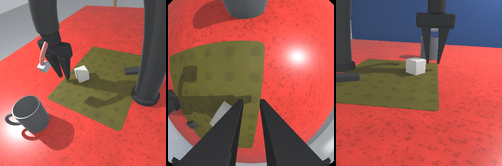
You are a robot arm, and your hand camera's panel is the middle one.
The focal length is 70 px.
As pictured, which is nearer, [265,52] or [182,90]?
[265,52]

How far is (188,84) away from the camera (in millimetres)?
138

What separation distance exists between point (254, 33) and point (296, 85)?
0.143 m

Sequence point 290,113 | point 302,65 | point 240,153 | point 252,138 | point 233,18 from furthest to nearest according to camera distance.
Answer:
point 240,153 → point 252,138 → point 290,113 → point 302,65 → point 233,18

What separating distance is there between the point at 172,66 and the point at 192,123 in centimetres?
21.3

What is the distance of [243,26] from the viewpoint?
103mm

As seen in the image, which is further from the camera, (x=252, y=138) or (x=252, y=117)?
(x=252, y=138)

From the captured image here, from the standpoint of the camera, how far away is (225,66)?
0.127m

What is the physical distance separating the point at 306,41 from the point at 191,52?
10.42 inches

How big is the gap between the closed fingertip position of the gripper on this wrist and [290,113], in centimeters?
12.5

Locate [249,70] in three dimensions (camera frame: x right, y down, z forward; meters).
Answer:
(-0.004, -0.022, 0.129)

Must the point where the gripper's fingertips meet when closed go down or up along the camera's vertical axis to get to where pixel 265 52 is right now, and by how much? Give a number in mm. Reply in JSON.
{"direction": "up", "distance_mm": 90}

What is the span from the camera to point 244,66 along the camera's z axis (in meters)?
0.127

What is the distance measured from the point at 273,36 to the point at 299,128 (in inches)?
12.98

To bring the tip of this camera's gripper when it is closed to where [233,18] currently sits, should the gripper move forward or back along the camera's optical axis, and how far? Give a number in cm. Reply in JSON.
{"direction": "back", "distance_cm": 2.7}

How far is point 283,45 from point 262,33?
46 mm

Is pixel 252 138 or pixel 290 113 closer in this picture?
pixel 290 113

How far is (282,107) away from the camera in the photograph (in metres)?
0.157

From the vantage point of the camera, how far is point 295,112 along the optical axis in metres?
0.165

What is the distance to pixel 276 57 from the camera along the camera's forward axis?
0.400 ft

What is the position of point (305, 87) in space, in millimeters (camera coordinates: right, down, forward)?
(136, 12, 141)

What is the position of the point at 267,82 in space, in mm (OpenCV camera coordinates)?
(32, -1, 137)

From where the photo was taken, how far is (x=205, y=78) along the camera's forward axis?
5.26 inches

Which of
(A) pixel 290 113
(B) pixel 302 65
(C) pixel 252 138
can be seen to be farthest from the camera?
(C) pixel 252 138

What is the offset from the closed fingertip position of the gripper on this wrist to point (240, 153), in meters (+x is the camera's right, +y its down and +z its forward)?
(-0.067, 0.391, 0.153)

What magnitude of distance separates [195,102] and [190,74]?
0.265 feet

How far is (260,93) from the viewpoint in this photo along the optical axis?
14.3 cm
